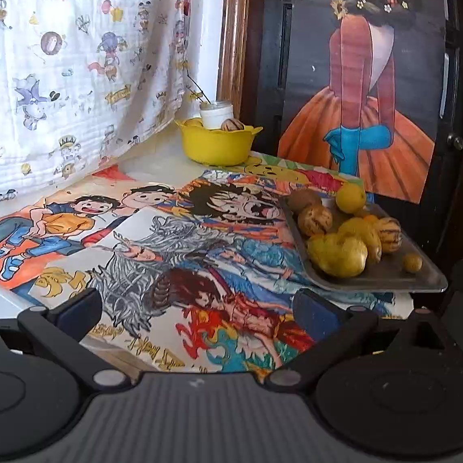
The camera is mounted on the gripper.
Prompt: If the brown fruit seen at <315, 220> and the white jar were packed into a tray keeping their left-to-right order from the photo, which end would the white jar go in, left or right?
Response: left

Prompt: If the arm picks up objects in order from the left of the image to the right, which does it grab first, the larger yellow fruit seen at <351, 197> or the white jar?
Response: the white jar

Prompt: If a reach ended at the striped melon-like fruit seen at <389, 230> instead of the brown fruit seen at <315, 220>, which way must the arm go to fix it, left or right?
Response: left

Prompt: If the white jar and the brown fruit seen at <315, 220> were lined up directly in front of the lens without changing how far each is from it, which would be at least partly hidden, the white jar or the brown fruit seen at <315, 220>?
Response: the white jar

Prompt: If y counts upward from the bottom of the image, does min(y of the white jar, y of the larger yellow fruit seen at <351, 197>) equal the y of the white jar?
Response: no

Prompt: Which of the image's two halves, right or left, should you print if you want the larger yellow fruit seen at <351, 197> out of the print?
Response: left

